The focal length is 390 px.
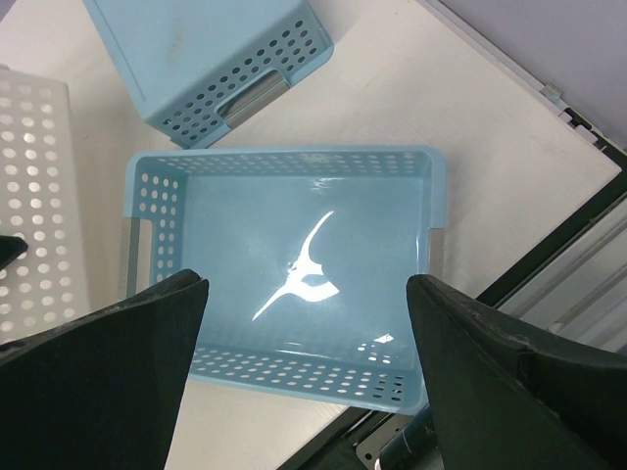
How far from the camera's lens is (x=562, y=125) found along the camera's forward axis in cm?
35.4

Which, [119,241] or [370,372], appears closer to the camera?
[370,372]

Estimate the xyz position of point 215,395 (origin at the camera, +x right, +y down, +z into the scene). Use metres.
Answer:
(-0.107, 0.182, 0.427)

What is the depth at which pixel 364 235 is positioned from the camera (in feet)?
1.289

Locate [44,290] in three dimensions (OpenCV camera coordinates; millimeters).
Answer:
(-236, 52, 338)

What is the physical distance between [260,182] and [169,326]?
1.056 ft

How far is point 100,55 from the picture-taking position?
1.619 ft

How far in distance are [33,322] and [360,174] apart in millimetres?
327

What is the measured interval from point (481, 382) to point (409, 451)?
195 mm

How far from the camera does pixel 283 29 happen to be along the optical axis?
0.353m

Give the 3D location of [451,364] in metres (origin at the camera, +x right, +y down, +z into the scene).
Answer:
(0.039, 0.037, 0.106)

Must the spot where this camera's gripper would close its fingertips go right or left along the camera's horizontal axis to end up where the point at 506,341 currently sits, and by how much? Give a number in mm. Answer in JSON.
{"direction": "right", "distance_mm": 44}

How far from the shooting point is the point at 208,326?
433 mm

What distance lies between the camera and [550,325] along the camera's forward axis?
347mm

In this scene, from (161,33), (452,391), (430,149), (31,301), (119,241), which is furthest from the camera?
(119,241)

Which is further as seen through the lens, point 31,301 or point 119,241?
point 119,241

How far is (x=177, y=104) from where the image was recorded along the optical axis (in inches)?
14.64

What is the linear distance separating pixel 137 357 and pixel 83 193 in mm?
473

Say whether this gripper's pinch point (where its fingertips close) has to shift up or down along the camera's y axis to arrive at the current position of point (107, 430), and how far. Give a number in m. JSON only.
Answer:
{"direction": "down", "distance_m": 0.023}

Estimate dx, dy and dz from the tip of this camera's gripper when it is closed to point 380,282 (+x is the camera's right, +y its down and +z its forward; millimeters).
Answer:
(72, 32, 238)

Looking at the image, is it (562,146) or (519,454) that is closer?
(519,454)

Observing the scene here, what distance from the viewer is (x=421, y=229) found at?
37.5 centimetres

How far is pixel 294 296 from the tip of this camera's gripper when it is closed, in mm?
265

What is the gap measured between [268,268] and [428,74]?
0.259m

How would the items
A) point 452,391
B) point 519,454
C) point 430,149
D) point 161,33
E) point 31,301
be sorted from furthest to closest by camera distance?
point 161,33, point 31,301, point 430,149, point 452,391, point 519,454

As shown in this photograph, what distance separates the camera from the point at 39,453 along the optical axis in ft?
0.212

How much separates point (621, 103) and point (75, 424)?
17.17 inches
